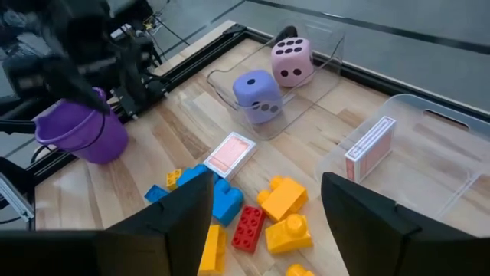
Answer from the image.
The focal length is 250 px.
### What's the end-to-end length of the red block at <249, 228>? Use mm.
63 millimetres

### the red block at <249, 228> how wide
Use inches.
1.4 inches

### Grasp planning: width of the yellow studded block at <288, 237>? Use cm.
4.6 centimetres

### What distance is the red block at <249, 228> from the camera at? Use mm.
376 millimetres

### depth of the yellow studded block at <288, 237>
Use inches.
13.3 inches

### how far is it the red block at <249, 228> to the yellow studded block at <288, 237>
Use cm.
6.6 centimetres

